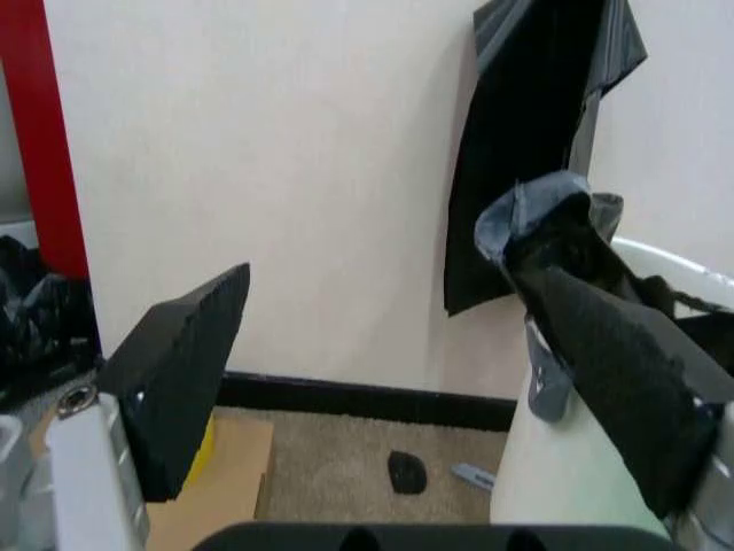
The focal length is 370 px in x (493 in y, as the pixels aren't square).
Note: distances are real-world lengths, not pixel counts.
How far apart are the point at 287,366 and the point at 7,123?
1.924 feet

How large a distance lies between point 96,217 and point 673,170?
0.804 m

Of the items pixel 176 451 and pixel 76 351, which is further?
pixel 76 351

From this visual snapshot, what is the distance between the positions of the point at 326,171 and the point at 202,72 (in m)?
0.174

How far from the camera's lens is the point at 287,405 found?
61.8 centimetres

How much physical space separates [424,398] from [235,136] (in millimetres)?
429

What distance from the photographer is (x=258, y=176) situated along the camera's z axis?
0.491 metres

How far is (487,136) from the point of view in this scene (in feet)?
1.392

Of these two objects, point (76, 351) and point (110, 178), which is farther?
point (76, 351)

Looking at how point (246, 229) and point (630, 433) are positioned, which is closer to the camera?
point (630, 433)

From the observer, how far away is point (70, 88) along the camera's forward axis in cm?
44.1

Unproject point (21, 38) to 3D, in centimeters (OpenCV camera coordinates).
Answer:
(-49.2, -25.9, 52.0)

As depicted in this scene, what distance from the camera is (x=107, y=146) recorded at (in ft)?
1.527

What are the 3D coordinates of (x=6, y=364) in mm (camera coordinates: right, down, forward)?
(-549, 95, 558)

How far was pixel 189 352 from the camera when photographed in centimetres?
8.5

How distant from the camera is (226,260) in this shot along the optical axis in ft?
1.742

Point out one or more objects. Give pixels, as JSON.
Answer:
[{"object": "bag", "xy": [562, 246]}]

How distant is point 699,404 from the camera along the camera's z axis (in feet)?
0.232
